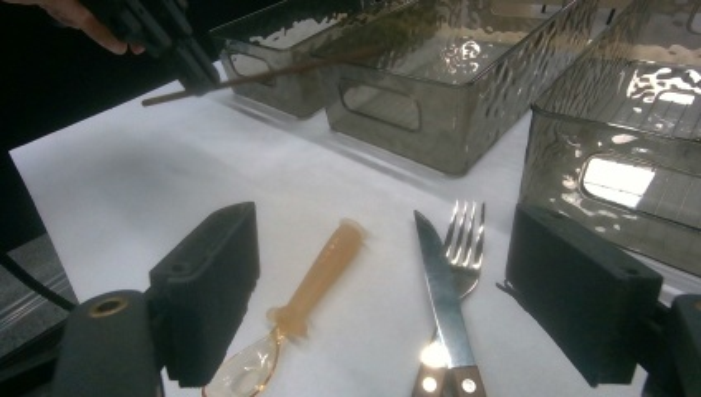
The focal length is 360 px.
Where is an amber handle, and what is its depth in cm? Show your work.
Pixel: (341, 247)
Edges: (281, 331), (361, 228)
Apparent span = √((361 - 281)² + (331 - 228)²) = 130 px
Physical span ≈ 8.3 cm
Depth = focal length × physical span / apparent span = 360 × 8.3 / 130 = 23.0 cm
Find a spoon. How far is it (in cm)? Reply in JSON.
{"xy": [243, 374], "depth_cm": 19.1}
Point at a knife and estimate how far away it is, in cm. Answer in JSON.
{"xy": [457, 374], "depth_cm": 16.4}
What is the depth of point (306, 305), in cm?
21.0
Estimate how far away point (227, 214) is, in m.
0.086
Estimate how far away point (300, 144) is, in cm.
35.1
